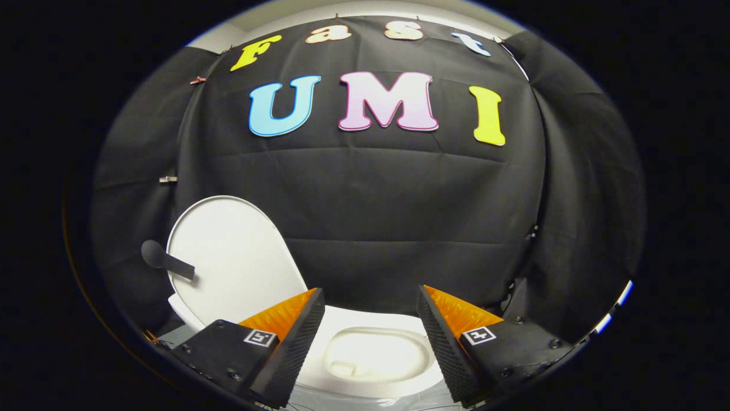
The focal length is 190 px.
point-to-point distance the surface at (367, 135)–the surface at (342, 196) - 26.9 cm
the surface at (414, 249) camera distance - 71.6 cm
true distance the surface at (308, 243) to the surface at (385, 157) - 47.6 cm
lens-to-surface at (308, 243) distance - 72.4 cm
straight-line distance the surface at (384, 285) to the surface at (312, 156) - 66.5 cm
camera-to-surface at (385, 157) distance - 66.6 cm
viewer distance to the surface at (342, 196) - 69.5 cm
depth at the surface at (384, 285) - 75.2 cm
